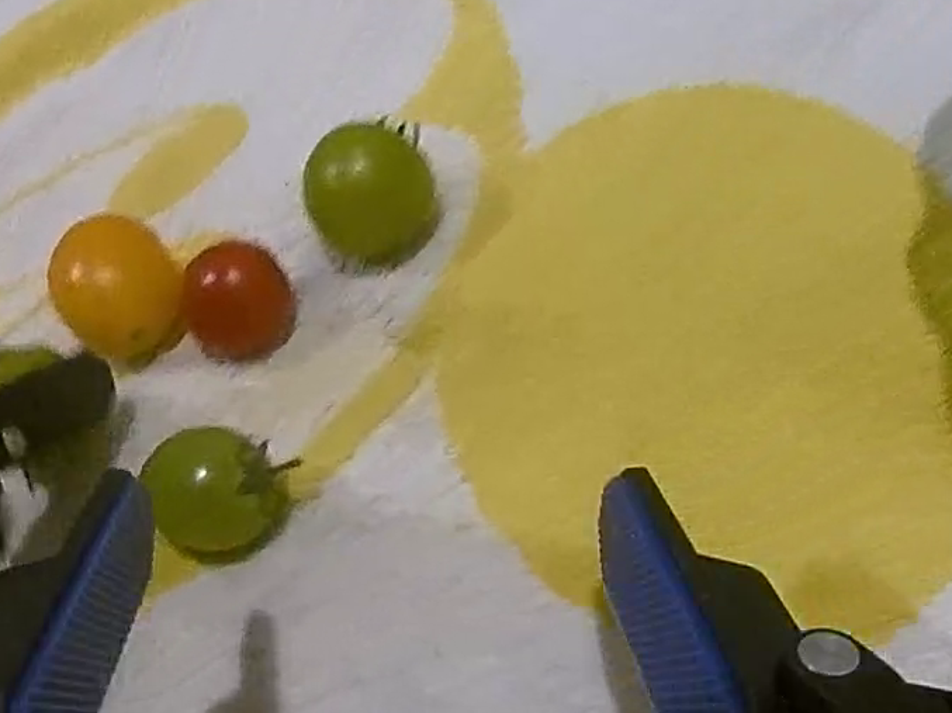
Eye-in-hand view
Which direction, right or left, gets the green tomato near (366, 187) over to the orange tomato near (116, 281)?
Left
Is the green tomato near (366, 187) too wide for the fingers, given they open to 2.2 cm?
Yep
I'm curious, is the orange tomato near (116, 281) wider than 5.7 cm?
Nope
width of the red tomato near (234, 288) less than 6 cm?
Yep
